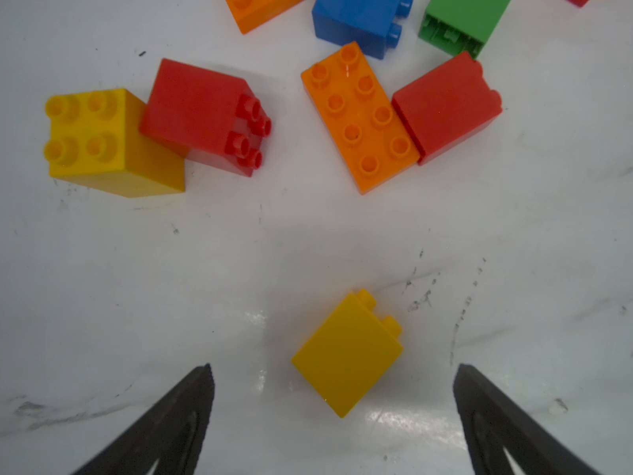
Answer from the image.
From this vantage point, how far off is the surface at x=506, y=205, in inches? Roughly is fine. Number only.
5

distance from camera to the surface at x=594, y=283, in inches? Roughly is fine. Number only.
4

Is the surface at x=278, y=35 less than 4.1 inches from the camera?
No.

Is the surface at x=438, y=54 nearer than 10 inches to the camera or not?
Yes.

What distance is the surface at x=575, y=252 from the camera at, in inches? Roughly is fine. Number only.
5

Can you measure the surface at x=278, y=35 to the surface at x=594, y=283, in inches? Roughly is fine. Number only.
8

